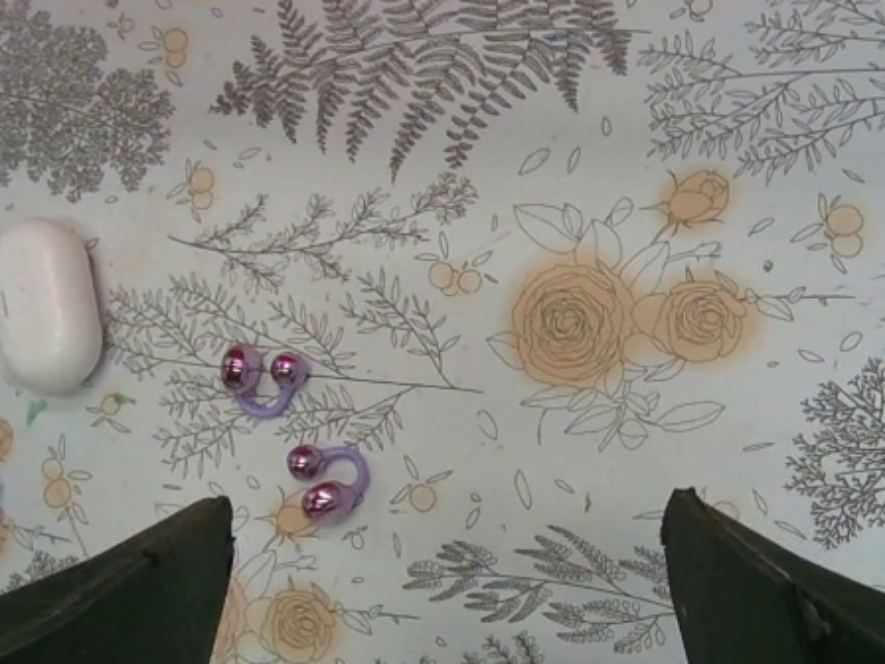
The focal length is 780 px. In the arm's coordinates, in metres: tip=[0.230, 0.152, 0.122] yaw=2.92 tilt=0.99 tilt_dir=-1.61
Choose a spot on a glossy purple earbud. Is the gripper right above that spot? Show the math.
Glossy purple earbud: at (328, 500)
Spot straight below the gripper: (543, 503)
Offset right in the picture ≈ -0.070 m
Offset up in the picture ≈ 0.001 m
Picture right, in the arm's axes = (cos(yaw), sin(yaw)) = (cos(2.92), sin(2.92)) = (-0.976, 0.220)
Picture up, in the arm's axes = (-sin(yaw), cos(yaw)) = (-0.220, -0.976)
Move = offset right * picture right + offset up * picture up = -0.070 * (-0.976, 0.220) + 0.001 * (-0.220, -0.976) = (0.068, -0.016) m
Goal = tip + move = (0.230, 0.152) + (0.068, -0.016) = (0.298, 0.136) m
Length of the move = sqrt(0.068^2 + (-0.016)^2) = 0.070 m
Lined up (within 0.02 m)? 0.070 >= 0.02, so no
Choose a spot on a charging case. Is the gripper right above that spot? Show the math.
Charging case: at (40, 259)
Spot straight below the gripper: (543, 503)
Offset right in the picture ≈ -0.183 m
Offset up in the picture ≈ 0.089 m
Picture right, in the arm's axes = (cos(yaw), sin(yaw)) = (cos(2.92), sin(2.92)) = (-0.976, 0.220)
Picture up, in the arm's axes = (-sin(yaw), cos(yaw)) = (-0.220, -0.976)
Move = offset right * picture right + offset up * picture up = -0.183 * (-0.976, 0.220) + 0.089 * (-0.220, -0.976) = (0.159, -0.127) m
Goal = tip + move = (0.230, 0.152) + (0.159, -0.127) = (0.389, 0.025) m
Length of the move = sqrt(0.159^2 + (-0.127)^2) = 0.203 m
Lined up (within 0.02 m)? 0.203 >= 0.02, so no
